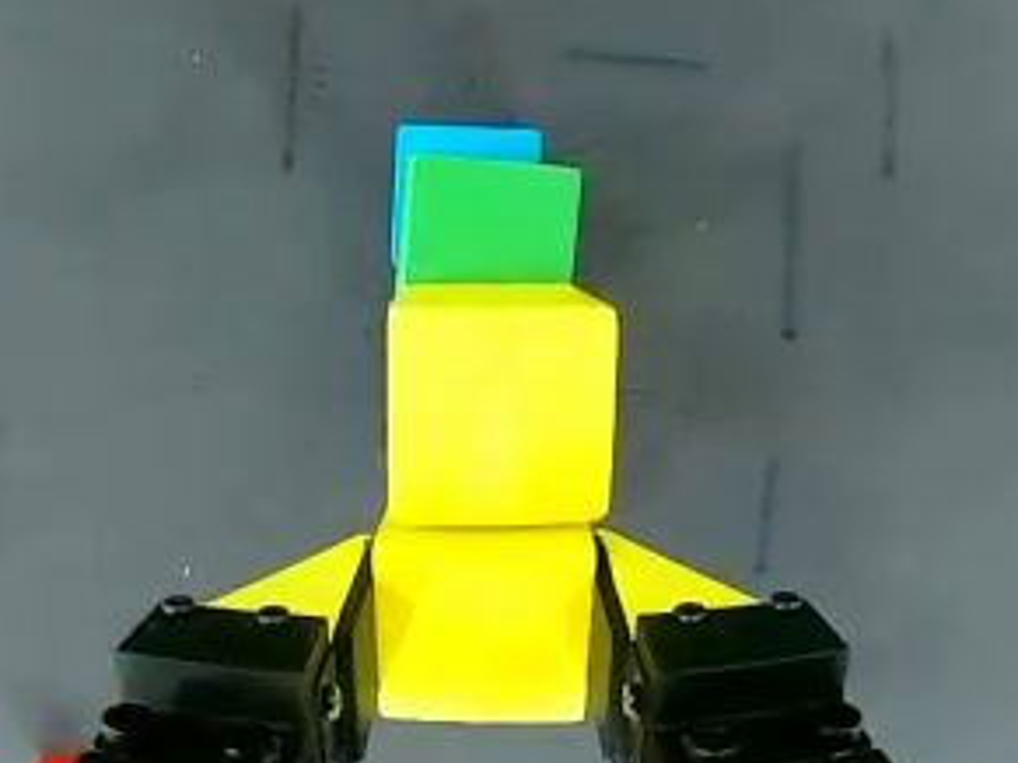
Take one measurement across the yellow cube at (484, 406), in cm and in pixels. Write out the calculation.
Physical span ≈ 2.7 cm
Edges: (390, 406), (613, 406)
Span in the image = 613 − 390 = 223 px
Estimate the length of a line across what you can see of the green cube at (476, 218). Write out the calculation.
Physical span ≈ 2.8 cm
Edges: (404, 218), (578, 218)
Span in the image = 578 − 404 = 174 px
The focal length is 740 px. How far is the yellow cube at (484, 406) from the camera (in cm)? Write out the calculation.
Depth = focal length × physical span / span in the image = 740 × 2.7 / 223 = 9.0 cm
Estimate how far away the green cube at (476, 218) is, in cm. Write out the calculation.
Depth = focal length × physical span / span in the image = 740 × 2.8 / 174 = 11.9 cm
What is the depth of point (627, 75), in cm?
17.7
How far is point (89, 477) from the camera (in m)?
0.18
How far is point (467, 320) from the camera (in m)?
0.09
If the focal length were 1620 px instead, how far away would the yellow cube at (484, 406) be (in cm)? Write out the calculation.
Depth = focal length × physical span / span in the image = 1620 × 2.7 / 223 = 19.6 cm
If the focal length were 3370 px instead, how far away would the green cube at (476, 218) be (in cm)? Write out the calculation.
Depth = focal length × physical span / span in the image = 3370 × 2.8 / 174 = 54.2 cm
